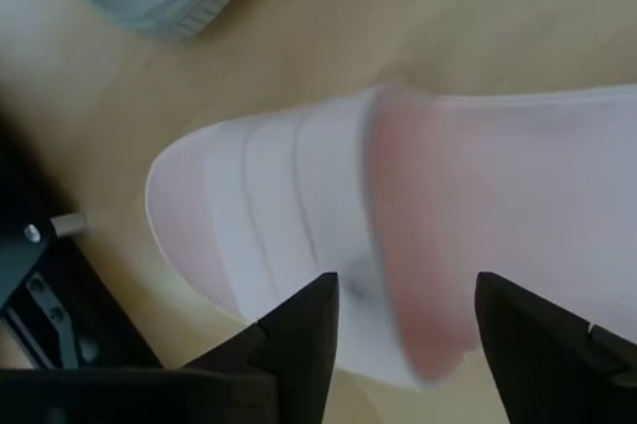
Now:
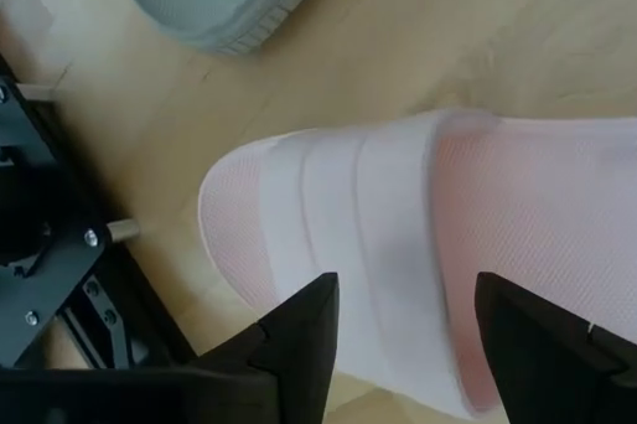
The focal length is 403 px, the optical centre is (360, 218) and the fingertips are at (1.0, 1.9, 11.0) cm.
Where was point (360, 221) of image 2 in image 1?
[299, 200]
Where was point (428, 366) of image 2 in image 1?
[375, 344]
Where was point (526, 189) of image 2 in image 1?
[464, 167]
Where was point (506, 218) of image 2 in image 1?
[447, 197]
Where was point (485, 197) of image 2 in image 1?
[426, 177]
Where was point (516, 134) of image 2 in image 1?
[453, 110]
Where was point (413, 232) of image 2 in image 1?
[352, 209]
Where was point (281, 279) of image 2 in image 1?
[232, 270]
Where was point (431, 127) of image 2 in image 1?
[365, 103]
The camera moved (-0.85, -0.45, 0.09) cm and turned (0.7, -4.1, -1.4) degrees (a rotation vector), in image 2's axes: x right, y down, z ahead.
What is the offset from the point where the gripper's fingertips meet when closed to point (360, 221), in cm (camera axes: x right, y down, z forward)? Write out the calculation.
In image 1: (299, 200)
Lens distortion: small
Without the rotation = (299, 200) rotated by (-0.7, 4.1, 1.4) degrees = (329, 204)
Parallax in x = 329 − 360 = -31 px
Pixels from centre = 329 − 360 = -31 px
Depth = (focal length × move right − pixels from centre × move ahead) / parallax = (403 × (-0.85) − (-31) × 0.09) / (-31) = (-342.55 − (-2.79)) / (-31) = -339.76 / (-31) = 11.0 cm
Right of the camera = (x − centre x) × depth / focal length = (360 − 360) × 11.0 / 403 = 0.0 cm
Down from the camera = (y − centre y) × depth / focal length = (221 − 218) × 11.0 / 403 = 0.1 cm
Offset = (right, down, depth) − fingertips = (0.0, 0.1, 11.0) − (1.0, 1.9, 11.0) = (-1.0, -1.8, 0.0) cm
Is that point where the fingertips would close? maybe
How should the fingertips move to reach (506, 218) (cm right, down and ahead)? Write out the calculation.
In image 1: (447, 197)
Lens distortion: small
Without the rotation = (447, 197) rotated by (-0.7, 4.1, 1.4) degrees = (478, 204)
Parallax in x = 478 − 506 = -28 px
Pixels from centre = 478 − 360 = 118 px
Depth = (focal length × move right − pixels from centre × move ahead) / parallax = (403 × (-0.85) − 118 × 0.09) / (-28) = (-342.55 − 10.62) / (-28) = -353.17 / (-28) = 12.6 cm
Right of the camera = (x − centre x) × depth / focal length = (506 − 360) × 12.6 / 403 = 4.6 cm
Down from the camera = (y − centre y) × depth / focal length = (218 − 218) × 12.6 / 403 = 0.0 cm
Offset = (right, down, depth) − fingertips = (4.6, 0.0, 12.6) − (1.0, 1.9, 11.0) = (3.6, -1.9, 1.6) cm
Is that point where the fingertips would close? no
